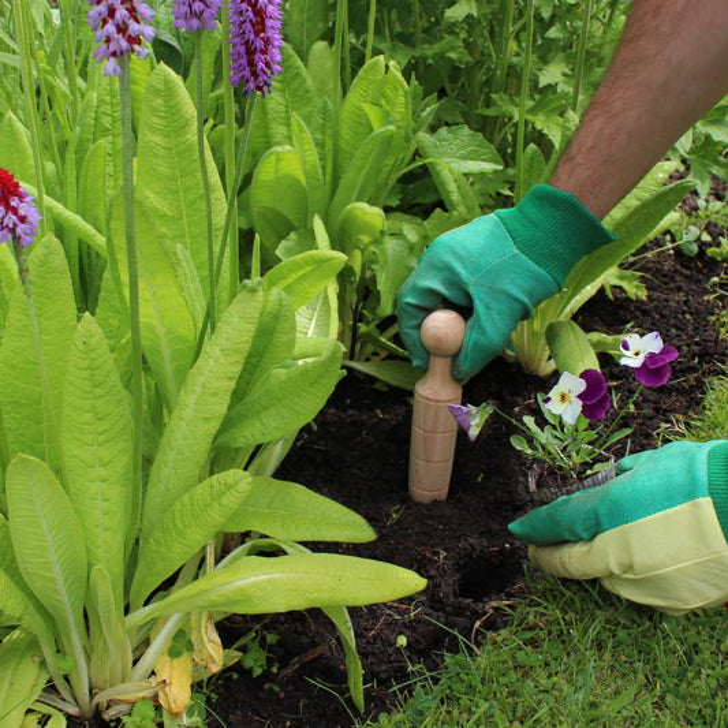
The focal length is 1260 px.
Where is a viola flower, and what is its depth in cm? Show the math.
Pixel: (648, 358)
Edges: (624, 338), (669, 377)
Size in pixels = sqrt((669 - 624)^2 + (377 - 338)^2) = 60 px
Actual size ≈ 5.4 cm
Distance = focal length * actual size / size in pixels = 1260 * 5.4 / 60 = 113.4 cm
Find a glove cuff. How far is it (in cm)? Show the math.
Pixel: (553, 230)
Edges: (496, 211), (596, 249)
Size in pixels = sqrt((596 - 496)^2 + (249 - 211)^2) = 107 px
Actual size ≈ 9.1 cm
Distance = focal length * actual size / size in pixels = 1260 * 9.1 / 107 = 107.2 cm
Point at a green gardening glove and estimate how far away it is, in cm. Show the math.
Pixel: (499, 272)
Edges: (406, 343), (583, 206)
Size in pixels = sqrt((583 - 406)^2 + (343 - 206)^2) = 224 px
Actual size ≈ 19.0 cm
Distance = focal length * actual size / size in pixels = 1260 * 19.0 / 224 = 106.9 cm
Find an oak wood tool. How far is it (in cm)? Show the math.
Pixel: (436, 409)
Edges: (426, 501), (445, 309)
Size in pixels = sqrt((445 - 426)^2 + (501 - 309)^2) = 193 px
Actual size ≈ 16.3 cm
Distance = focal length * actual size / size in pixels = 1260 * 16.3 / 193 = 106.4 cm
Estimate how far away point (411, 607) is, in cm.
104.0
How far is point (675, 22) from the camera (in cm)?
98.2
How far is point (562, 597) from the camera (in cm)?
106.0
